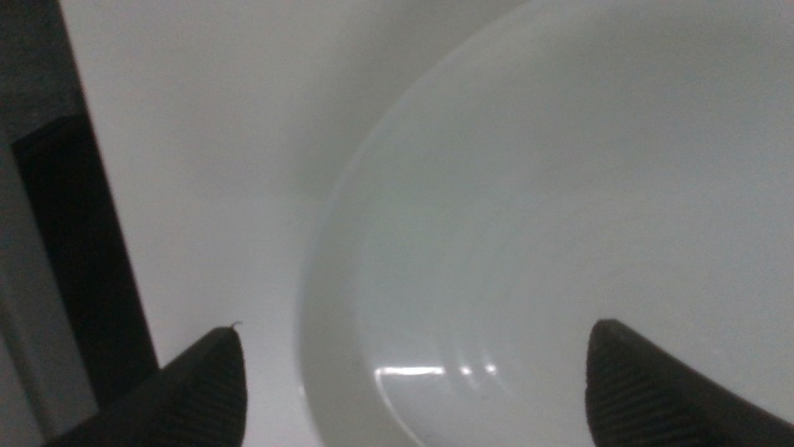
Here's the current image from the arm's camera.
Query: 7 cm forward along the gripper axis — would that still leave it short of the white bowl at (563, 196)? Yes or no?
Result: no
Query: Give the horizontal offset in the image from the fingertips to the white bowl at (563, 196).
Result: right: 0.039 m
